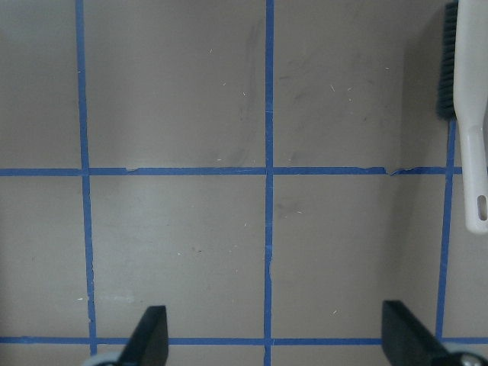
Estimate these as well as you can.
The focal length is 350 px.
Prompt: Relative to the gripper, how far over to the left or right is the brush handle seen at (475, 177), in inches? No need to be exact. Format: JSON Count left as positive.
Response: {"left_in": -9}

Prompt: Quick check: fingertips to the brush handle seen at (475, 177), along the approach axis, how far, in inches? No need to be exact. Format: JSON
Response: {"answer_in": 9}

